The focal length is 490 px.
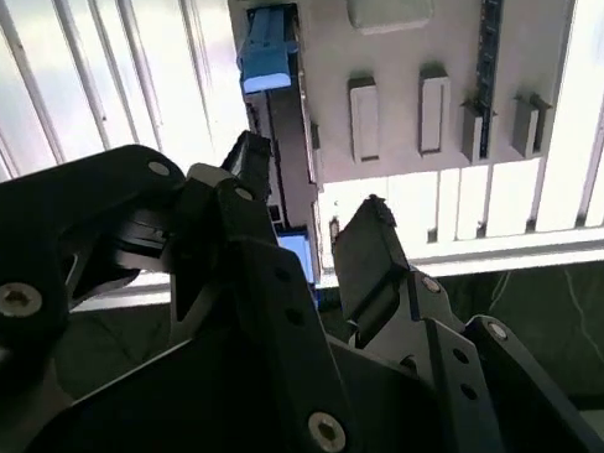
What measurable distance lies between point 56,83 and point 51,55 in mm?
19

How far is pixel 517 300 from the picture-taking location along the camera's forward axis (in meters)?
1.561

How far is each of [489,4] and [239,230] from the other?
26.8 centimetres

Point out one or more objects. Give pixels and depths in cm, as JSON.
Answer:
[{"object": "disk", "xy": [265, 48], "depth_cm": 18.3}]

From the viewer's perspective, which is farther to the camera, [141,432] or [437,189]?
[437,189]

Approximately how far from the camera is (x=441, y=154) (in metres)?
0.357

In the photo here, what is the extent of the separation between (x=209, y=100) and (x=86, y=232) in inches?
10.77

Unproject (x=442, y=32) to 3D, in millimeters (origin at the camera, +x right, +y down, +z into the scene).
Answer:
(89, -123, 313)

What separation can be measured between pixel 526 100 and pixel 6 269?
13.47 inches

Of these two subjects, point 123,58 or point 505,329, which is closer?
point 505,329

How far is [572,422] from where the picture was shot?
0.312 ft

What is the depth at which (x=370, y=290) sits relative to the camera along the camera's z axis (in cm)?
12.8

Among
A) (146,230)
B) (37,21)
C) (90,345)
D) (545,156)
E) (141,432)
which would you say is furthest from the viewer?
(90,345)

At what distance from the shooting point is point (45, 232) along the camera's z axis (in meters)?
0.075

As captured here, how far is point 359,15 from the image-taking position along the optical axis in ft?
0.580

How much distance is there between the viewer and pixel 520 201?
395mm

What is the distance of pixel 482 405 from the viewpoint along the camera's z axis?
3.29 inches

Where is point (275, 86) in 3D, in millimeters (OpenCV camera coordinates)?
(-9, -49, 171)
